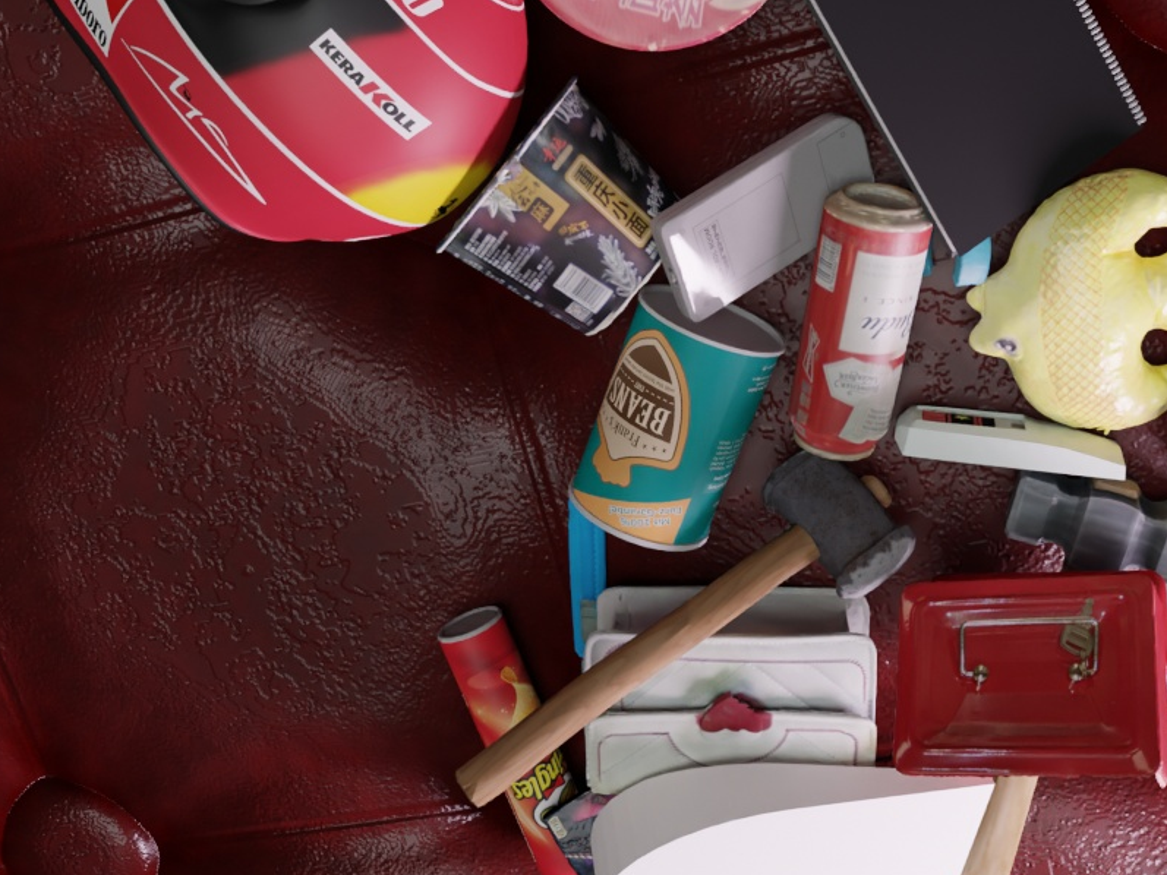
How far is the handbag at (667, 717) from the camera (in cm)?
92.5
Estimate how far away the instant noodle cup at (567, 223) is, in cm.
83.9
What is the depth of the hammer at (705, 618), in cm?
85.3
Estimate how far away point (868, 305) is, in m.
0.808
